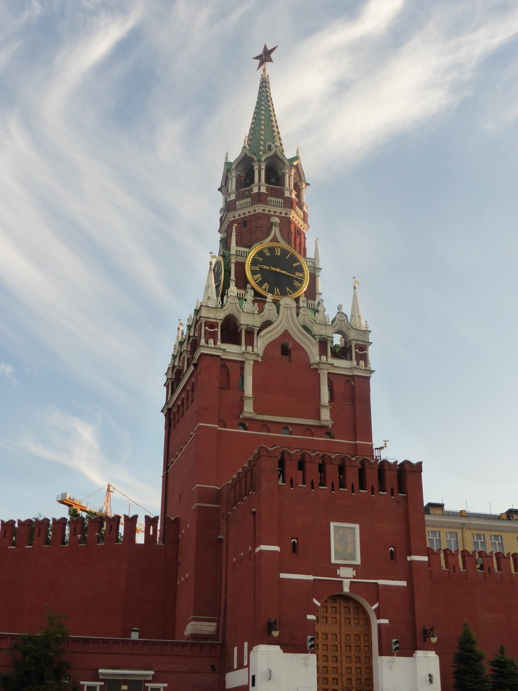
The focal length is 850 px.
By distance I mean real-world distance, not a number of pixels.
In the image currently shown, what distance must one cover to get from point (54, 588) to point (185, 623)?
8338 mm

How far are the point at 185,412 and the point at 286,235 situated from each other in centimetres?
1660

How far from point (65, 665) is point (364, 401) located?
26166 millimetres

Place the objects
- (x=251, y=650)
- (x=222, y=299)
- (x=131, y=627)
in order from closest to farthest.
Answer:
1. (x=251, y=650)
2. (x=131, y=627)
3. (x=222, y=299)

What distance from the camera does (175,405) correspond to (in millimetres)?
63125

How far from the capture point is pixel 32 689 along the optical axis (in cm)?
4069

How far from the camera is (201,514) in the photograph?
168 ft

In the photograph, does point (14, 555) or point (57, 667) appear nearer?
point (57, 667)

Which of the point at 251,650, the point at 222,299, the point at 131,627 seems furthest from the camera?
the point at 222,299

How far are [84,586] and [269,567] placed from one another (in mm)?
14839

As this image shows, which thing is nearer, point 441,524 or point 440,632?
point 440,632

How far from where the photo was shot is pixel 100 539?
176 feet

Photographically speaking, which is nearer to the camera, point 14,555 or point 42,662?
point 42,662

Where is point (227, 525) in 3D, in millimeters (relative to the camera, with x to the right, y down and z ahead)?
(-1829, 10483, 49594)

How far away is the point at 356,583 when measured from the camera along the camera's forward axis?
4353 cm

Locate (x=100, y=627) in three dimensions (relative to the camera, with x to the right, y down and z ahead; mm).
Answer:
(-9340, 16669, 50219)

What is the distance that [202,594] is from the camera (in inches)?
1932

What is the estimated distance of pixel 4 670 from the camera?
4306cm

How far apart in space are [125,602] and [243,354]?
57.4ft

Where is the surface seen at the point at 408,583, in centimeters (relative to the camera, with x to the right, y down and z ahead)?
(775, 1234, 4412)

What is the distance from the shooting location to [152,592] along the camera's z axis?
5206 cm

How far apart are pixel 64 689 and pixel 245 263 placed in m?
32.4

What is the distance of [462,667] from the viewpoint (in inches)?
1730
